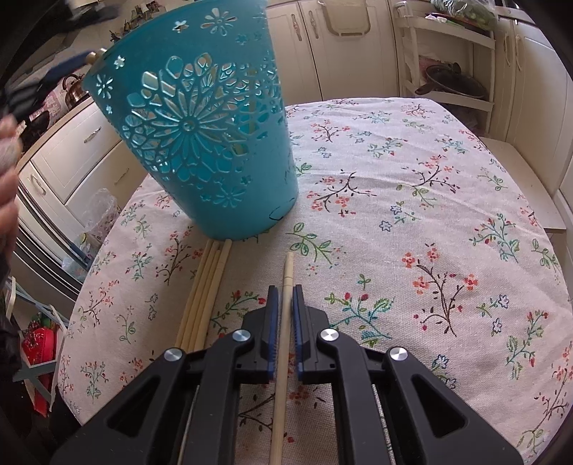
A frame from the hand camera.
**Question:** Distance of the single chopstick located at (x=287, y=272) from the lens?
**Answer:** 5.4 in.

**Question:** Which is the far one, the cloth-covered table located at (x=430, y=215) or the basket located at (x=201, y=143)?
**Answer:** The cloth-covered table.

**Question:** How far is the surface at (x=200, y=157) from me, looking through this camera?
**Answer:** 4.2 in.

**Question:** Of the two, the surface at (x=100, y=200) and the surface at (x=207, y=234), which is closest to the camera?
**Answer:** The surface at (x=207, y=234).

